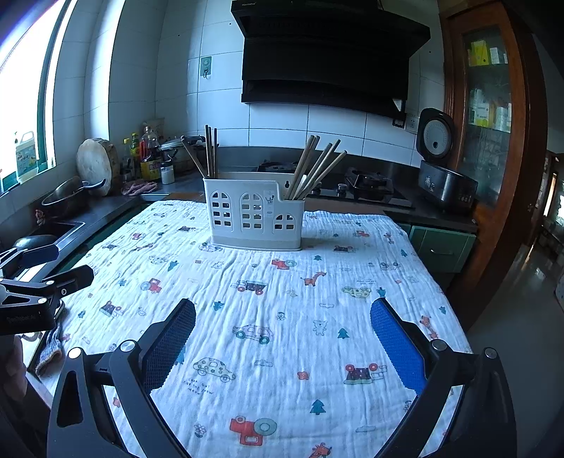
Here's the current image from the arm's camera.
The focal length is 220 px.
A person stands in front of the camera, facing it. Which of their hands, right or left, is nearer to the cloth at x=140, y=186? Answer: Right
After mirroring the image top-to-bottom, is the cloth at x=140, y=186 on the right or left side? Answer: Left
